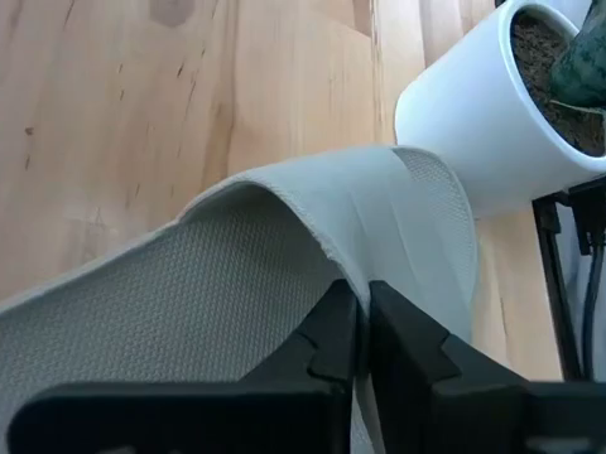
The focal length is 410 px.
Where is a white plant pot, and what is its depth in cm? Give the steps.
Pixel: (469, 117)
Endpoints: (454, 47), (574, 185)
Size in the image = sqrt((574 - 454)^2 + (185 - 47)^2) = 183 px
Real size ≈ 9.0 cm
Distance = focal length * real size / size in the image = 410 * 9.0 / 183 = 20.2 cm
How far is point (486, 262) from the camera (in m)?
0.24
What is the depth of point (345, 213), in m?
0.12
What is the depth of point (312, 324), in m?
0.08
